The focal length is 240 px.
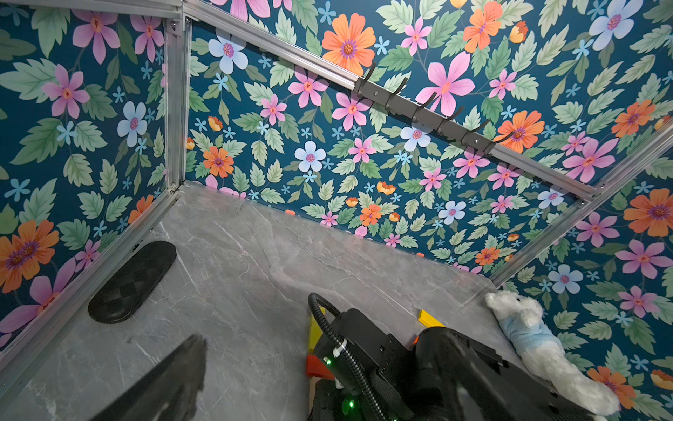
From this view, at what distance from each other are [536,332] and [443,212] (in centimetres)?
36.7

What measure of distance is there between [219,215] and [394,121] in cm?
51.7

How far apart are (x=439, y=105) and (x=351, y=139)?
22.7cm

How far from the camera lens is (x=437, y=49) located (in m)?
0.512

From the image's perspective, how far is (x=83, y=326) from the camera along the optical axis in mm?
354

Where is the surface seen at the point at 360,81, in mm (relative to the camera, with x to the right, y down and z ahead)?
(79, -276, 530)

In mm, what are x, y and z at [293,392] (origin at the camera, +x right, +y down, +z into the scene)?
(-54, 284, 395)

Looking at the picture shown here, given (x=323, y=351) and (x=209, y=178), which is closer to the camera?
(x=323, y=351)

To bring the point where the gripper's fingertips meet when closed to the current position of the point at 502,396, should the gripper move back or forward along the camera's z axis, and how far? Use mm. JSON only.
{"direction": "back", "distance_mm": 26}

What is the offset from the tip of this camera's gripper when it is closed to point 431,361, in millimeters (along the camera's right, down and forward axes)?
(93, 72, 110)

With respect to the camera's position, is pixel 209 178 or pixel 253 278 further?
pixel 209 178

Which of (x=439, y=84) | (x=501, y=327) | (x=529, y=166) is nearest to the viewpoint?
(x=439, y=84)

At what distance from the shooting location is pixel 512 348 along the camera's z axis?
67.2cm

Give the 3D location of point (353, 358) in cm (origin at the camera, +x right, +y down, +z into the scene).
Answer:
(2.8, 13.6, 23.3)

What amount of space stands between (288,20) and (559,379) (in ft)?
3.176

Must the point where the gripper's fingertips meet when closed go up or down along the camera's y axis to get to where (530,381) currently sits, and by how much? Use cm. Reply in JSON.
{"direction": "down", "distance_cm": 9.0}

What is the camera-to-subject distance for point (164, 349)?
1.221 ft

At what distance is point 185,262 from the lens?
49.3 cm

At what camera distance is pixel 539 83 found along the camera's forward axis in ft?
1.782

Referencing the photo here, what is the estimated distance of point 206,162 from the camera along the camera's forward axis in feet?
2.217

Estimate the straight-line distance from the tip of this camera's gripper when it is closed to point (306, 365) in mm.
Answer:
397

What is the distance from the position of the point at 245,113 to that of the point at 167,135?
8.11 inches

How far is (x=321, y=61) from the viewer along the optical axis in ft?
1.694

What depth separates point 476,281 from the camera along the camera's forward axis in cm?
87.1

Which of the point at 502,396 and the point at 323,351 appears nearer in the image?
the point at 502,396

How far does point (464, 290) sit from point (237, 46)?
93.9 cm

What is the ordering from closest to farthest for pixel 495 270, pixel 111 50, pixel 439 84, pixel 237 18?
pixel 111 50 → pixel 237 18 → pixel 439 84 → pixel 495 270
